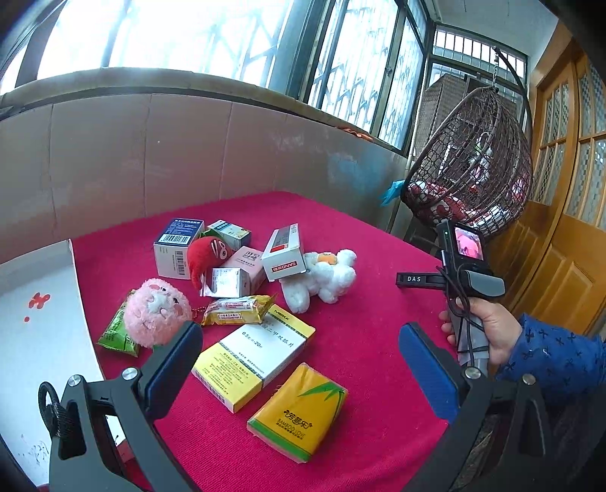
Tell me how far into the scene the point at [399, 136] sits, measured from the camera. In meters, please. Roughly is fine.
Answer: 1.88 meters, roughly.
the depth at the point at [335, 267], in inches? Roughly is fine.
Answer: Roughly 11 inches from the viewpoint.
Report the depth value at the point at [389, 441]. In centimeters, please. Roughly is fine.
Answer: I'd say 15 centimeters.
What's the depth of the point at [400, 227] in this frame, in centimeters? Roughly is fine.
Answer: It's 199 centimeters away.
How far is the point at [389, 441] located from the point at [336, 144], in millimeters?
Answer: That's roughly 924 millimeters.
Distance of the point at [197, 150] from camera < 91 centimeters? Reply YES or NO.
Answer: YES.
